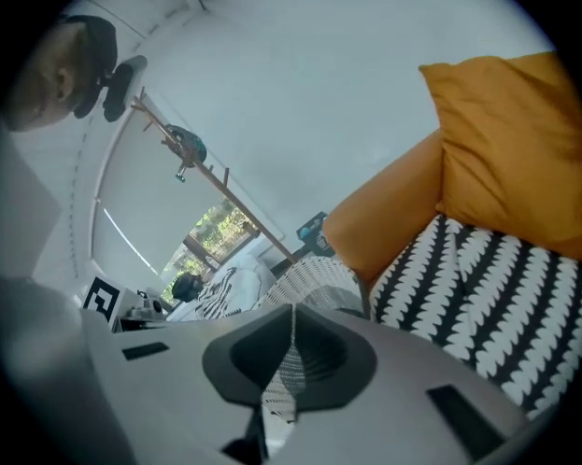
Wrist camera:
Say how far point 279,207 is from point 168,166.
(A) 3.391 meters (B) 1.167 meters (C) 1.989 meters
B

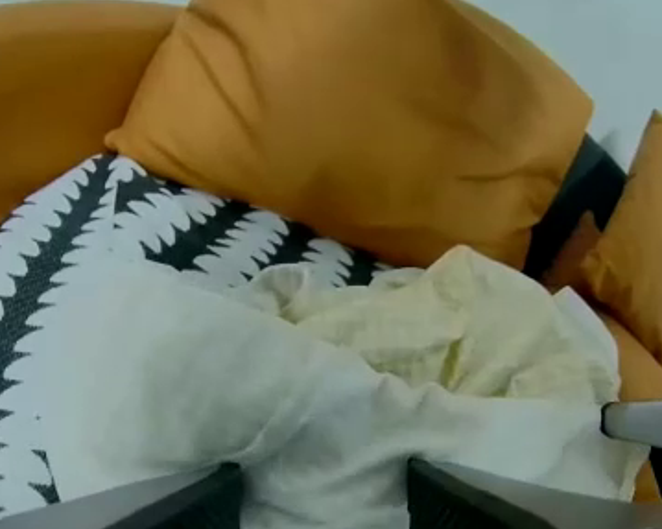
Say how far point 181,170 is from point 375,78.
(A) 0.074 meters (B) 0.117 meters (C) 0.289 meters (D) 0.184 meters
D

